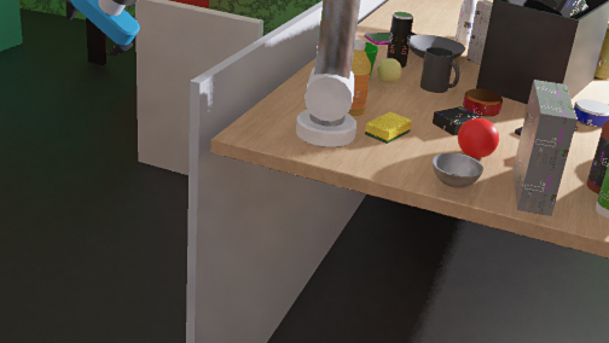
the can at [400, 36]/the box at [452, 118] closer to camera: The box
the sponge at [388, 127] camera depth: 1.42 meters
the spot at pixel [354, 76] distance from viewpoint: 1.48 meters
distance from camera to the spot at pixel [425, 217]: 2.79 meters
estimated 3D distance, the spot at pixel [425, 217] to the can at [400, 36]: 1.17 meters
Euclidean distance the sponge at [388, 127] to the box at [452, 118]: 0.15 meters
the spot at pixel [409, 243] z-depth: 2.62 meters
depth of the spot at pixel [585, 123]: 1.58 meters
